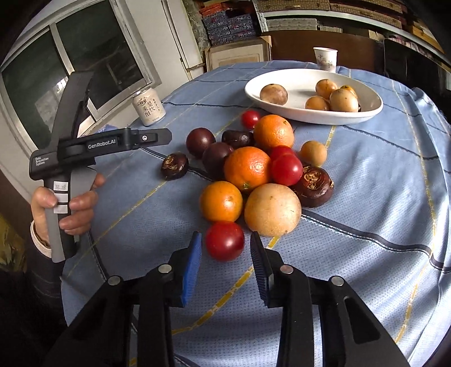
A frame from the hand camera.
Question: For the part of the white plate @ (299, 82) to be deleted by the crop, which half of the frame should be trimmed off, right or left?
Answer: right

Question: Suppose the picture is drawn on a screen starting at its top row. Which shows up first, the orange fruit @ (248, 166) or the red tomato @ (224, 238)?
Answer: the orange fruit

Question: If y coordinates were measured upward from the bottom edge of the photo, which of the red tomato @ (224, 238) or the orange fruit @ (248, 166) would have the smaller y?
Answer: the red tomato

